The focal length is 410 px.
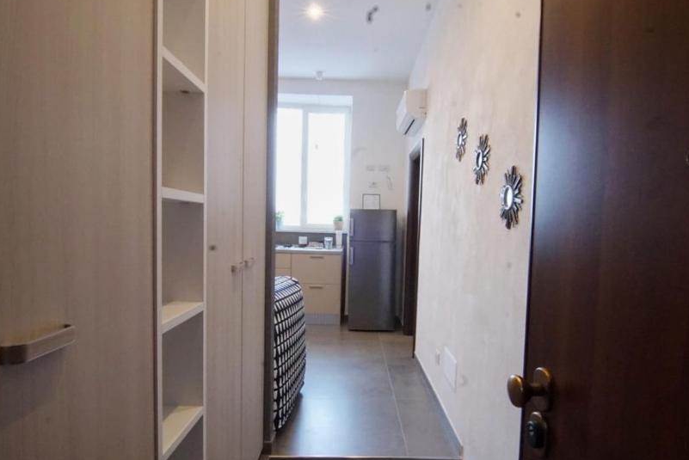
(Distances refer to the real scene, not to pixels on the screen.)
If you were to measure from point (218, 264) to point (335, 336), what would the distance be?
11.8ft

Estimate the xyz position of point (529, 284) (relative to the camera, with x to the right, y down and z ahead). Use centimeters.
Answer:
(40, 12, 87)

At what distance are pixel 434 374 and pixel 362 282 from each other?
7.28 feet

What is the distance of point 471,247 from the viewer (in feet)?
6.92

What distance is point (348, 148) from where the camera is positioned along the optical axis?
19.8ft

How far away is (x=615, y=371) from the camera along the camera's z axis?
1.85 ft

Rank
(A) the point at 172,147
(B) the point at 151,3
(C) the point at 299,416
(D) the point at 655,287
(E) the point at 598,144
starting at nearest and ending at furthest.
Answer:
(D) the point at 655,287 → (E) the point at 598,144 → (B) the point at 151,3 → (A) the point at 172,147 → (C) the point at 299,416

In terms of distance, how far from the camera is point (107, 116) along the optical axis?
72 centimetres

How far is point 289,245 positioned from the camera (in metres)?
5.95

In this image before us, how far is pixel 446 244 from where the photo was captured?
9.06 ft

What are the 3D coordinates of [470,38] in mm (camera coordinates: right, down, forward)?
(710, -1068, 2348)

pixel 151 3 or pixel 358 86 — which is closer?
pixel 151 3

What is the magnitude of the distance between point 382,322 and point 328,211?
1.87 meters

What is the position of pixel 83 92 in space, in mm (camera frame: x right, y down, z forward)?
(-386, -202, 652)

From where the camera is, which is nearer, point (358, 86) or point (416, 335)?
point (416, 335)

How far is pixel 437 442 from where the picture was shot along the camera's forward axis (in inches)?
89.1

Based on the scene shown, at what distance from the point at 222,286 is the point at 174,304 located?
303 millimetres

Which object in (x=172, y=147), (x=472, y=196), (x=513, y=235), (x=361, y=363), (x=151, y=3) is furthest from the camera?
(x=361, y=363)

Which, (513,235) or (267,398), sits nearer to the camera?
(513,235)

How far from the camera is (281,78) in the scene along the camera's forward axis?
5747mm

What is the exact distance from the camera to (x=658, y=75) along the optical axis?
1.72 feet

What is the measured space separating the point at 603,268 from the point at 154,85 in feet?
2.96

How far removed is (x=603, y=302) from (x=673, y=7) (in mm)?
400
